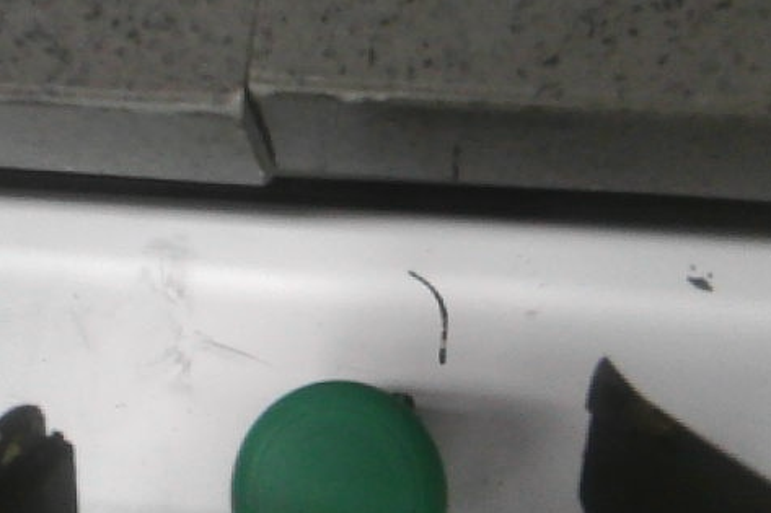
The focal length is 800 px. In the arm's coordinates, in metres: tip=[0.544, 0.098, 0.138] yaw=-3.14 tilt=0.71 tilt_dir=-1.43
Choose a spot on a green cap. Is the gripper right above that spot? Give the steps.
Green cap: pixel (338, 481)
Going straight down, the gripper lands at: (345, 470)
Gap right in the picture ~ -0.002 m
Gap up in the picture ~ -0.002 m
Picture right, in the arm's axes = (cos(yaw), sin(yaw)) = (cos(-3.14), sin(-3.14)) = (-1.000, -0.002)
Picture up, in the arm's axes = (-sin(yaw), cos(yaw)) = (0.002, -1.000)
Move = gap right * picture right + gap up * picture up = -0.002 * (-1.000, -0.002) + (-0.002) * (0.002, -1.000) = (0.002, 0.002) m
New position = tip + move = (0.544, 0.098) + (0.002, 0.002) = (0.546, 0.100) m
Distance to move = sqrt(0.002**2 + 0.002**2) = 0.003 m
Lined up (within 0.02 m)? 0.003 < 0.02, so yes
